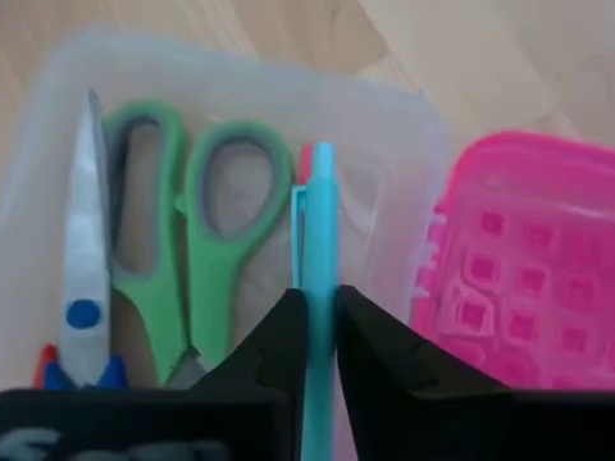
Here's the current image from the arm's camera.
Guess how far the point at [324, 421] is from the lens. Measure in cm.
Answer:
10.0 cm
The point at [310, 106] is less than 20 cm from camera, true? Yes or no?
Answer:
Yes
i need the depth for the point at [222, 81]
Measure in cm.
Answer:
16.5 cm
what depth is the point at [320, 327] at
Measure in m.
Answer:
0.101 m
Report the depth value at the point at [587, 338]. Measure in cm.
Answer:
14.3 cm
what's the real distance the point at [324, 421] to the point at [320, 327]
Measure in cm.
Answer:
2.3 cm
